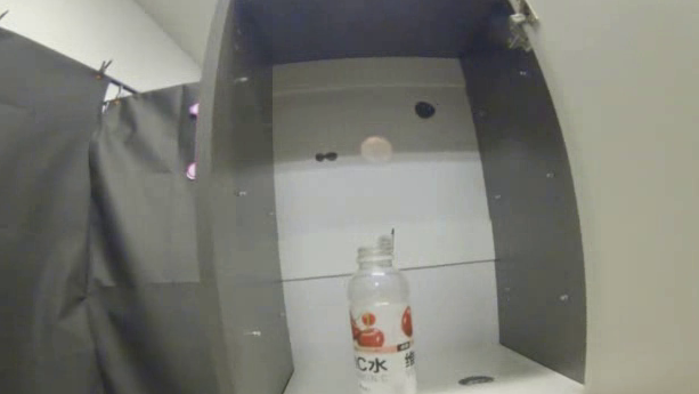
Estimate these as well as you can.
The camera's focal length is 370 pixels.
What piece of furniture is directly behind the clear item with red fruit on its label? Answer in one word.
Cabinet
Length of the straight line joining the spot at pixel <123, 329> and the bottle seen at <382, 335>, in millimeters?
approximately 859 mm
How much distance separates the camera from the bottle seen at <382, 335>, in millimeters?
approximately 339 mm
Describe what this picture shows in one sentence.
A clear plastic bottle with red fruit on its label stands in front of an open, mostly empty cabinet with grey sides and a white back, with dark sheeting hanging on the left.
Camera-to-spot at pixel <309, 112> range, in millimeters?
approximately 682 mm
